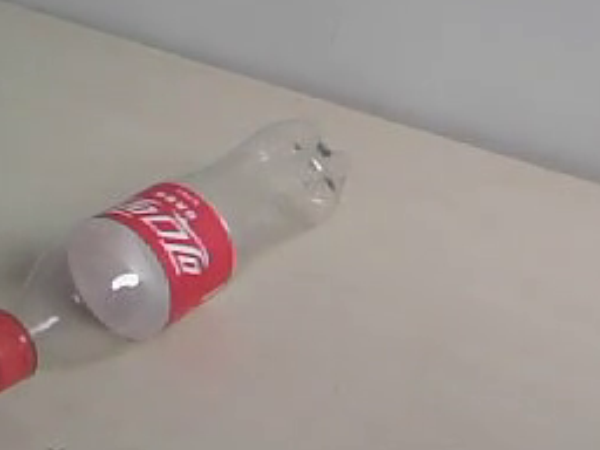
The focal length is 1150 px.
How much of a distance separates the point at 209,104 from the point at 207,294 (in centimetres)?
25.4

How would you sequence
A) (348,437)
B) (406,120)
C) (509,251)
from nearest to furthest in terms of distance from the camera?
1. (348,437)
2. (509,251)
3. (406,120)

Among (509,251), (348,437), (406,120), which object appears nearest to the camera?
(348,437)

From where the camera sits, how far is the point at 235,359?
55.0 cm

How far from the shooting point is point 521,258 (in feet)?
2.101

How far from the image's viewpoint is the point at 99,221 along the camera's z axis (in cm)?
53.9

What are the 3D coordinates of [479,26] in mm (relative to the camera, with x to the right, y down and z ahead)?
(112, -124, 717)

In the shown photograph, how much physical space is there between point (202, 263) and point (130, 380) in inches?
2.46

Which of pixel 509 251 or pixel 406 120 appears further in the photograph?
pixel 406 120

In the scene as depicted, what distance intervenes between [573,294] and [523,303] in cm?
3.0

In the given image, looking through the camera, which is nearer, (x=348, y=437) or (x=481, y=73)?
(x=348, y=437)

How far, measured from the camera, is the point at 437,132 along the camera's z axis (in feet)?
2.529

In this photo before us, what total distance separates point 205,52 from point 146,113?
0.316ft

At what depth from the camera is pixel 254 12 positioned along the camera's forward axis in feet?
2.624

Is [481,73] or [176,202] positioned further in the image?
[481,73]

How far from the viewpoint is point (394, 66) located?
0.763 metres

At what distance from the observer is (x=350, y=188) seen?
696 mm

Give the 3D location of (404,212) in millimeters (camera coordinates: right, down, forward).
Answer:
(61, -8, 675)

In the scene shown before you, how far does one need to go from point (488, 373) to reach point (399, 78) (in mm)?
276

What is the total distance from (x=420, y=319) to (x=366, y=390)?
66mm

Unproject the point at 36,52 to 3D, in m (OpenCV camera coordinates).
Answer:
(-0.184, -0.121, 0.834)

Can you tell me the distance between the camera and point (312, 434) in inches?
20.01

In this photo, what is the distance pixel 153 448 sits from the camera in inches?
19.56
